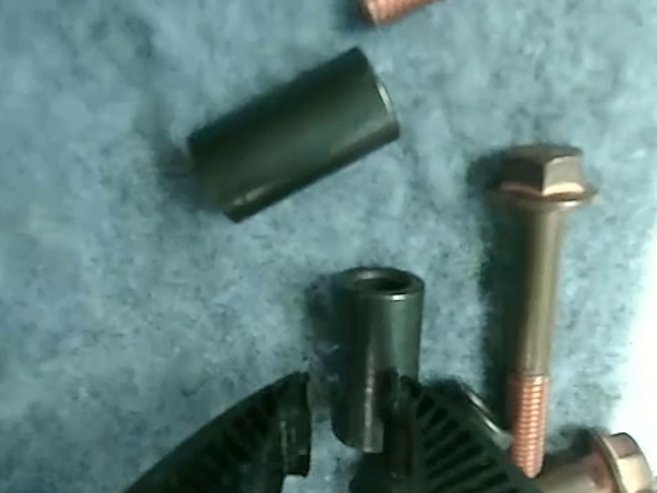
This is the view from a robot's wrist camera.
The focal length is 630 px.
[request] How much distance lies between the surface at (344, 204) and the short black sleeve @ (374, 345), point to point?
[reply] 1.1 in
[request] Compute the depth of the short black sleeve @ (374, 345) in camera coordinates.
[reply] 4.7 in
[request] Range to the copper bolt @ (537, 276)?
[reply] 4.9 in
